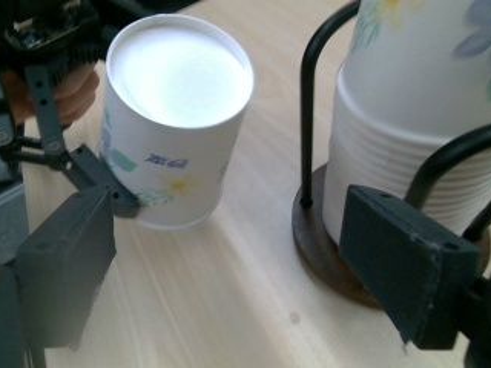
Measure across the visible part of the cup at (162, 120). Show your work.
Actual size: about 5.2 cm
Opposite edges: (103, 117), (238, 126)
Apparent size = sqrt((238 - 103)^2 + (126 - 117)^2) = 135 px
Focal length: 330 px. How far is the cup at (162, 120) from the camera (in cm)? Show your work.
Depth = focal length * actual size / apparent size = 330 * 5.2 / 135 = 12.7 cm
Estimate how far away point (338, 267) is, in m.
0.192
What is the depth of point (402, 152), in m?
0.121
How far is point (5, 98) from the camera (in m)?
0.147
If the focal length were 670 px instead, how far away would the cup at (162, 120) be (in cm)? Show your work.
Depth = focal length * actual size / apparent size = 670 * 5.2 / 135 = 25.8 cm
